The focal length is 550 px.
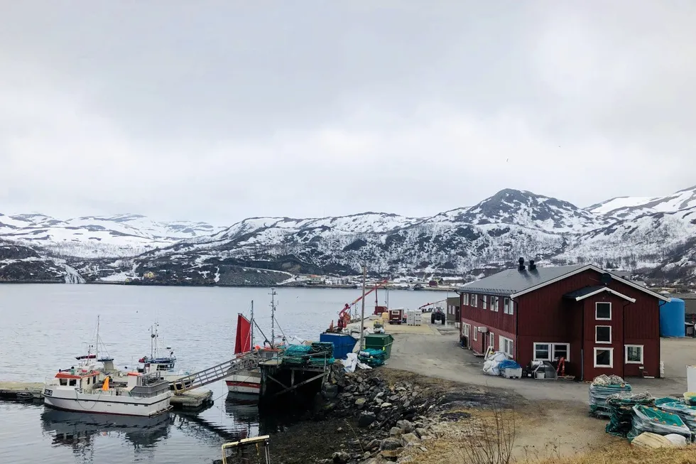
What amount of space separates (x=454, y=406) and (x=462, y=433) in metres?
4.47

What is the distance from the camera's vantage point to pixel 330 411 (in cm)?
3155

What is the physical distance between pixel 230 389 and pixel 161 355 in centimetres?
2156

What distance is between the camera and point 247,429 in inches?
1280

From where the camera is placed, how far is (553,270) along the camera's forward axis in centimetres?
3588

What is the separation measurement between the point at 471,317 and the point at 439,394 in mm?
18782

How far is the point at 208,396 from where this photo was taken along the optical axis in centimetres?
3809

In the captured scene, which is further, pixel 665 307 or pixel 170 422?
pixel 665 307

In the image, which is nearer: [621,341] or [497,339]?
[621,341]

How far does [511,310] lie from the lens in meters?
33.4

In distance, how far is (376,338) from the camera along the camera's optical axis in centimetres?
3831

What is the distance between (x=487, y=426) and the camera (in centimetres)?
1967

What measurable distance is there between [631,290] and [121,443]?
29473mm

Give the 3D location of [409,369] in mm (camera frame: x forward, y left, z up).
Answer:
(34125, -3781, -8481)

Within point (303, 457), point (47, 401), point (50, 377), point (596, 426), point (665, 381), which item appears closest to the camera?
point (596, 426)

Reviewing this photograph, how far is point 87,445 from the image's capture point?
97.8ft

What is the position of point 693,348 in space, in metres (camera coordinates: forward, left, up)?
(44.06, -27.46, -9.26)

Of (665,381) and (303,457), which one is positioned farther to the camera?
(665,381)

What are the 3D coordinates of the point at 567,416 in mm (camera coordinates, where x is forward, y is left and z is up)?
(21609, -8568, -7197)

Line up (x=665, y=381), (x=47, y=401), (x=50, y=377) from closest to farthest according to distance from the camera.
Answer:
(x=665, y=381), (x=47, y=401), (x=50, y=377)

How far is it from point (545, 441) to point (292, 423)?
17.4 m

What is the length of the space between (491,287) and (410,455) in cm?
2316

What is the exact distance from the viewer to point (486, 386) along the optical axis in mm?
27844
